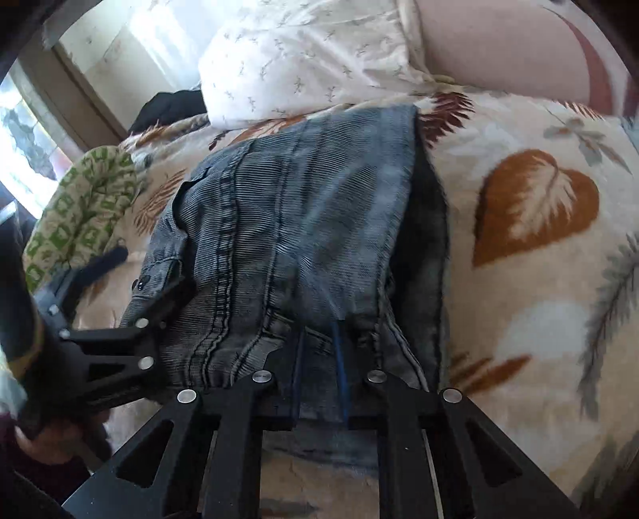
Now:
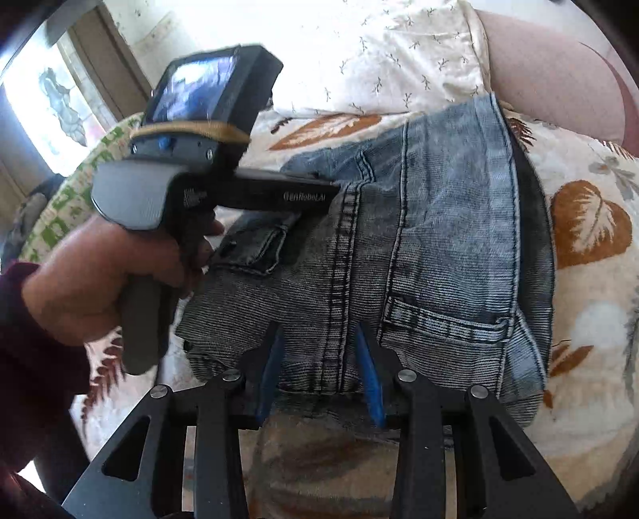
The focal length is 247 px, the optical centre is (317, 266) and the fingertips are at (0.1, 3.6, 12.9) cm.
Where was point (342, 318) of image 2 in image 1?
[223, 326]
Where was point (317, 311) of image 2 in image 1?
[203, 321]
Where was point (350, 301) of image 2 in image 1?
[231, 312]
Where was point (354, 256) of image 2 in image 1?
[234, 272]
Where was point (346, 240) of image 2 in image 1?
[224, 259]
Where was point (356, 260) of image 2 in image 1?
[236, 276]
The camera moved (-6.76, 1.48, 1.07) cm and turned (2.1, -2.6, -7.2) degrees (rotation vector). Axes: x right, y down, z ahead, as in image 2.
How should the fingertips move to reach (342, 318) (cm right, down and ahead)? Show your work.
In image 1: (223, 326)
Lens distortion: too large to triangulate
Estimated depth ≈ 11.8 cm
Right of the camera = (x − centre x) × depth ÷ focal length = (342 − 317) × 11.8 ÷ 247 = 1.2 cm
Down from the camera = (y − centre y) × depth ÷ focal length = (318 − 266) × 11.8 ÷ 247 = 2.5 cm
From the fingertips = (right, down, depth) − fingertips = (1.2, 2.5, 11.8) − (0.1, 3.6, 12.9) = (1.1, -1.1, -1.1) cm
Would the fingertips close on that exact spot? maybe
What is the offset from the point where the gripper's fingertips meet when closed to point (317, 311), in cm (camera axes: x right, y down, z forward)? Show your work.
In image 1: (203, 321)
Lens distortion: too large to triangulate
Estimated depth ≈ 12.0 cm
Right of the camera = (x − centre x) × depth ÷ focal length = (317 − 317) × 12.0 ÷ 247 = 0.0 cm
Down from the camera = (y − centre y) × depth ÷ focal length = (311 − 266) × 12.0 ÷ 247 = 2.2 cm
From the fingertips = (right, down, depth) − fingertips = (0.0, 2.2, 12.0) − (0.1, 3.6, 12.9) = (-0.1, -1.4, -0.9) cm
Would the fingertips close on that exact spot? maybe
